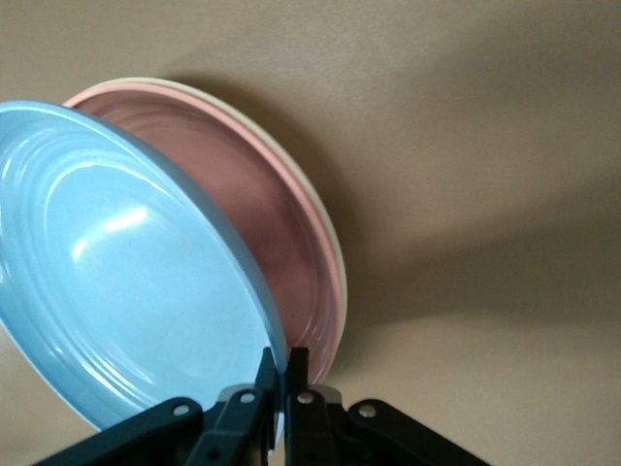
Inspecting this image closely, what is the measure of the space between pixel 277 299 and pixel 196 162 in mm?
78

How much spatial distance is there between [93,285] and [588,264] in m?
0.23

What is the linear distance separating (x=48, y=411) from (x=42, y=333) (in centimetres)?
28.2

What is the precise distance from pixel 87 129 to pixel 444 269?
0.535ft

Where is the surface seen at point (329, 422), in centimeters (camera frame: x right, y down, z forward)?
(0.5, 5.4, 10.7)

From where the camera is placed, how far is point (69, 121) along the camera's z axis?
0.460 ft

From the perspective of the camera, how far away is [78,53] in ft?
0.66

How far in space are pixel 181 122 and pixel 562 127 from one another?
16.0cm

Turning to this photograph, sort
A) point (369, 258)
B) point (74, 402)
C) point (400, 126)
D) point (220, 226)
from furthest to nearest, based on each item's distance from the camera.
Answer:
point (74, 402)
point (369, 258)
point (400, 126)
point (220, 226)

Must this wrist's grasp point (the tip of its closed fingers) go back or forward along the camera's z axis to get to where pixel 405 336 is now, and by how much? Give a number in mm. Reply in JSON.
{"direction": "forward", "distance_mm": 39}

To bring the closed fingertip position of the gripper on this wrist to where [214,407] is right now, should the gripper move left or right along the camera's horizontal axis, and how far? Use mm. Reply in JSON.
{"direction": "left", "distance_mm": 20}

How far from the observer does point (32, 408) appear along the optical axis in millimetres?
415

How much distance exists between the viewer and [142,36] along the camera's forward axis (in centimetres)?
18.4

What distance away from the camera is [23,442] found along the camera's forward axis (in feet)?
1.53

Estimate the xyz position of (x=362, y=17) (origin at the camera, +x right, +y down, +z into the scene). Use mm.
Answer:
(20, -86, 148)

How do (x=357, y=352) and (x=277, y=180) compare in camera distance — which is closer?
(x=277, y=180)

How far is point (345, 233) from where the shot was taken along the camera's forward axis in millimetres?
190

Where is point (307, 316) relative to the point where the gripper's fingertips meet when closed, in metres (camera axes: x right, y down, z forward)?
(0.008, -0.019, 0.023)

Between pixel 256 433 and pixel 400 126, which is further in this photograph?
pixel 400 126

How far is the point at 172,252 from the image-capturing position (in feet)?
0.53

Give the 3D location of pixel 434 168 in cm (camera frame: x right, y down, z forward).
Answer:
(5.2, -2.9, 16.2)

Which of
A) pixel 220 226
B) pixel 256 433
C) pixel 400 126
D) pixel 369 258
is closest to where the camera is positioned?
pixel 256 433

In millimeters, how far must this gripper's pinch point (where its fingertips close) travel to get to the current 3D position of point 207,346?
42

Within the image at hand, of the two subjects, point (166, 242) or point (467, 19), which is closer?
point (467, 19)

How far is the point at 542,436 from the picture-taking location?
199 millimetres

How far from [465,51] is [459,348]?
14.0 cm

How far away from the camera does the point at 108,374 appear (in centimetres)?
20.6
